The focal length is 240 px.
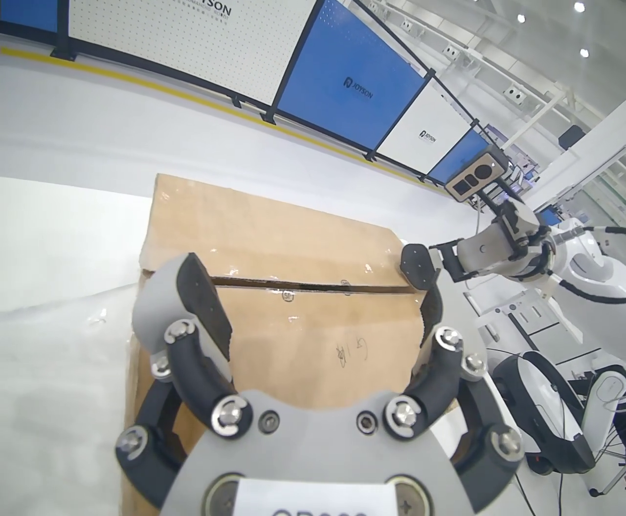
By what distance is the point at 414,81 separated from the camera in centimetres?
238.6

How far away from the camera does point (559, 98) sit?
5.17m

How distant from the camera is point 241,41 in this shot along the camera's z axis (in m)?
1.62

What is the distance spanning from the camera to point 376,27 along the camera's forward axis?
1.85 meters

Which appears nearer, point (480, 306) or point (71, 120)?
point (71, 120)

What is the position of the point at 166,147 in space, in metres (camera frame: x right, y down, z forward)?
(-0.869, -0.636, 1.290)

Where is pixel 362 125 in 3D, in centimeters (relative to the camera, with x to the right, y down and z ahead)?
(49.6, -151.7, 261.2)

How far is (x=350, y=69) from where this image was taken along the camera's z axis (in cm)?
207.2

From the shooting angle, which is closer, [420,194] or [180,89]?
[180,89]

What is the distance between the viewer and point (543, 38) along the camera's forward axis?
457.8cm

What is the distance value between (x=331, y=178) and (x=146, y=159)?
1.43 meters

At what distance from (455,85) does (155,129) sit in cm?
734.5

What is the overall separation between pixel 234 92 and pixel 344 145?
1384 mm

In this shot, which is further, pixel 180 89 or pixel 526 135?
pixel 526 135

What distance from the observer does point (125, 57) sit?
1438 mm

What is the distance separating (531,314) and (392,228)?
1.88 metres

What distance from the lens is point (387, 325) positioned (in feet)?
0.67
